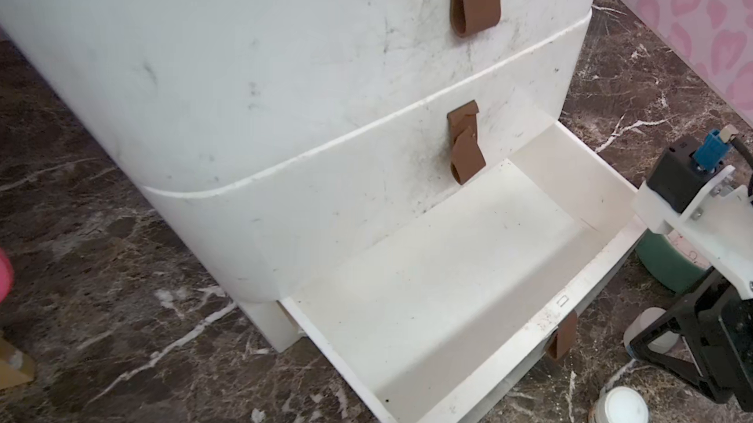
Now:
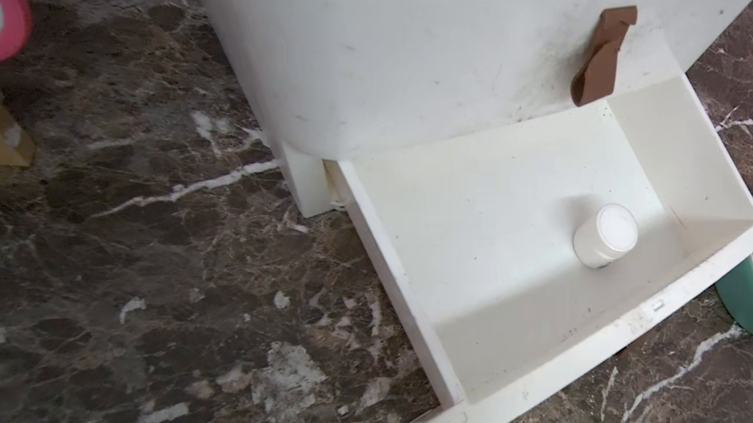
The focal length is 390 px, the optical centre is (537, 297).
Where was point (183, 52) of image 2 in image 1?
[139, 249]
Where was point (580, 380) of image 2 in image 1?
[542, 394]
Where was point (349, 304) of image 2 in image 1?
[317, 399]
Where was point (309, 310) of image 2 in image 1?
[283, 415]
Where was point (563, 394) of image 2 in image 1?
[529, 411]
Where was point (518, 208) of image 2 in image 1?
[445, 269]
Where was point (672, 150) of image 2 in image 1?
[562, 173]
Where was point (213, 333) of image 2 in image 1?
out of view
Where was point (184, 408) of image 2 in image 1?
out of view
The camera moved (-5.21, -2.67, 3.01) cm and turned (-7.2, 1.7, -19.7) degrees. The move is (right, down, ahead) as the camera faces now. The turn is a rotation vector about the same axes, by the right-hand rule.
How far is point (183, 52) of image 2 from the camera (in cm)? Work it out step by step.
In image 1: (139, 249)
Lens distortion: small, but non-square pixels can throw off triangulation
Depth by eye ≈ 22.5 cm
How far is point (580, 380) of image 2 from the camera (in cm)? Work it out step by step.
In image 1: (542, 394)
Lens distortion: small
With the camera's turn undone = (542, 394) rotated by (7.2, -1.7, 19.7) degrees = (507, 338)
Parallax in x = 507 − 580 = -73 px
Pixels from centre = 507 − 537 = -30 px
Depth = (focal length × move right − pixels from centre × move ahead) / parallax = (390 × (-5.21) − (-30) × 3.01) / (-73) = (-2031.9 − (-90.3)) / (-73) = -1941.6 / (-73) = 26.6 cm
